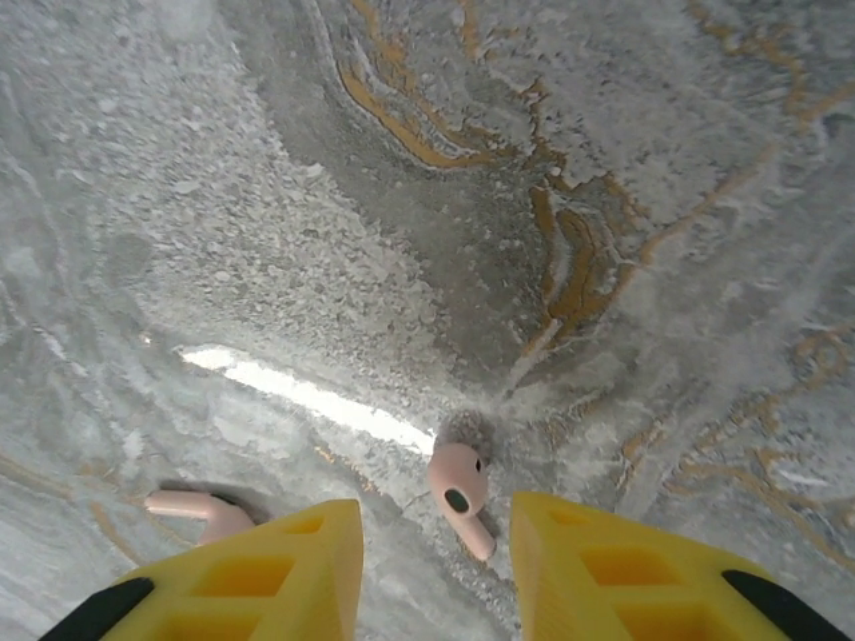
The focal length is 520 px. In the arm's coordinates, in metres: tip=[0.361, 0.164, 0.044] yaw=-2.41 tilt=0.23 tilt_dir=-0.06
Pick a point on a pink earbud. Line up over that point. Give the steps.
Pink earbud: pixel (456, 468)
Where the gripper would land: (450, 452)
Offset right in the picture ≈ 0.002 m
Offset up in the picture ≈ -0.003 m
Picture right, in the arm's axes = (cos(yaw), sin(yaw)) = (cos(-2.41), sin(-2.41)) = (-0.744, -0.668)
Picture up, in the arm's axes = (-sin(yaw), cos(yaw)) = (0.668, -0.744)
Move = offset right · picture right + offset up · picture up = 0.002 · (-0.744, -0.668) + (-0.003) · (0.668, -0.744) = (-0.003, 0.001) m
Target = tip + move = (0.361, 0.164) + (-0.003, 0.001) = (0.358, 0.165) m
Distance to move = √((-0.003)² + 0.001²) = 0.003 m
Lined up to begin with (within 0.02 m)? 0.003 < 0.02, so yes
